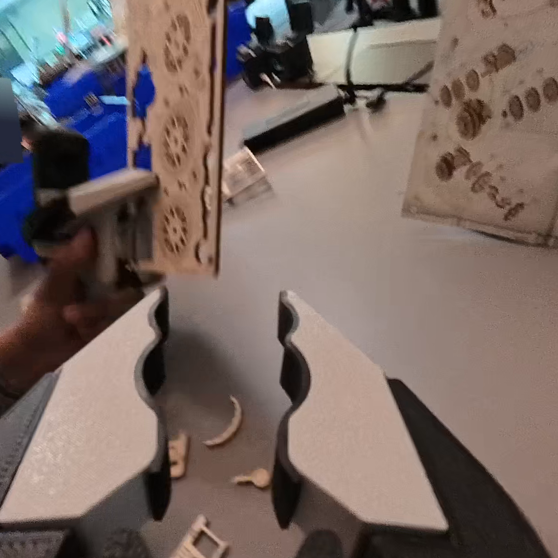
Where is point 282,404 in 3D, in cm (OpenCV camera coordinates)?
(0.0, 7.8, 23.4)

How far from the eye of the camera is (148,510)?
2.60 inches

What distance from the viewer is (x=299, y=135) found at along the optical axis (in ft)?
1.732

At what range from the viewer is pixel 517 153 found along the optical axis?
0.843 feet

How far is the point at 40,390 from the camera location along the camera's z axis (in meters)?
0.078

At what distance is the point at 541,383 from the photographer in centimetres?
19.9

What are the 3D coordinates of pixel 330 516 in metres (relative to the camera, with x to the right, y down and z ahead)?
(0.008, 0.041, 0.065)

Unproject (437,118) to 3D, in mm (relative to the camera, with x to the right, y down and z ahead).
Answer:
(96, -98, 282)

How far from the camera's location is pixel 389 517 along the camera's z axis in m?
0.062

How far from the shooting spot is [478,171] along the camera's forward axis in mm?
274

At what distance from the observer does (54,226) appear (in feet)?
0.815

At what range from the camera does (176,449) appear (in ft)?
0.754
